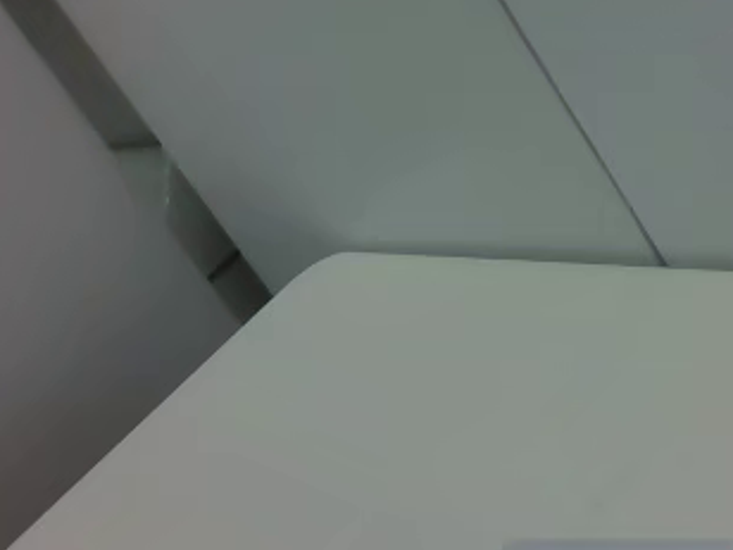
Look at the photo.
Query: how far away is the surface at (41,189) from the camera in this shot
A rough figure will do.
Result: Roughly 101 centimeters.
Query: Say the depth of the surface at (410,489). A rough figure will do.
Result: Its depth is about 58 centimeters.
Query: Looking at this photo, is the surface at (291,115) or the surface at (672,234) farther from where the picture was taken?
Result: The surface at (291,115) is the farther one.
